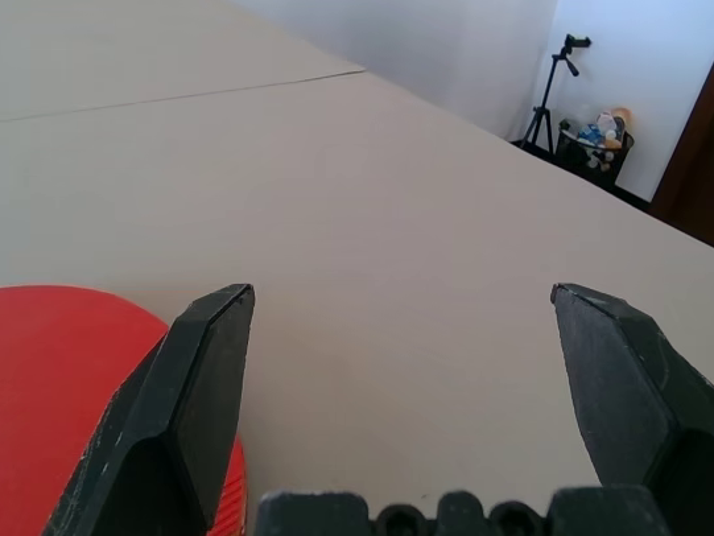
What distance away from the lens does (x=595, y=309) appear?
103 millimetres

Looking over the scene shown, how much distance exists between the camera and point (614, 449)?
0.296 feet

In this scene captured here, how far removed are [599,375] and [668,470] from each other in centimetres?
2.3

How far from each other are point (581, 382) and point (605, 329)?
0.014 m

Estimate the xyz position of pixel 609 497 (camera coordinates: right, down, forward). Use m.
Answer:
(0.030, 0.027, 0.061)

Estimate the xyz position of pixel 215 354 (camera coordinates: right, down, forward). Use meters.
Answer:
(-0.026, 0.016, 0.094)

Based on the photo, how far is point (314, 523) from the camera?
0.059 meters

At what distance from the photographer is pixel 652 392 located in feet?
0.266

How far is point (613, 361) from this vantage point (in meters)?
0.094

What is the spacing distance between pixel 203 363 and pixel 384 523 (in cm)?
4.3

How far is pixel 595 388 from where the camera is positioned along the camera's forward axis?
0.324 ft

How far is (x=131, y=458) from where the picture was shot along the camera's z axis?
7.1cm

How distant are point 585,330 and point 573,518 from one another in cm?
5.3

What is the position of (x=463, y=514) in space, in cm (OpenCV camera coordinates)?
(1.2, 2.9, 6.0)

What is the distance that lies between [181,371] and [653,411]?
7.5 cm

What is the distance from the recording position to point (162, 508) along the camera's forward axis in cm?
7.9

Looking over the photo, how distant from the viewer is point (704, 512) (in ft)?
0.241
